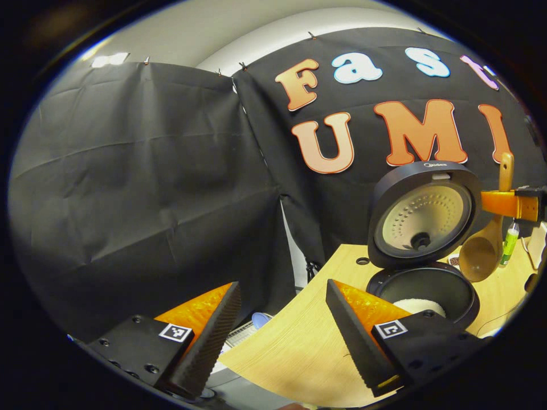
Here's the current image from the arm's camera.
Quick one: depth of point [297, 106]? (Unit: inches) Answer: about 31.9 inches
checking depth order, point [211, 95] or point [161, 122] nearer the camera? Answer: point [161, 122]
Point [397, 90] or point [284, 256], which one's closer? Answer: point [397, 90]
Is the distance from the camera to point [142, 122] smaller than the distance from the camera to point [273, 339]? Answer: no
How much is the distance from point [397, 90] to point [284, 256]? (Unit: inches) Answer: about 49.2 inches
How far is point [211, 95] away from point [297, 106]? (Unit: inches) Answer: about 18.9 inches
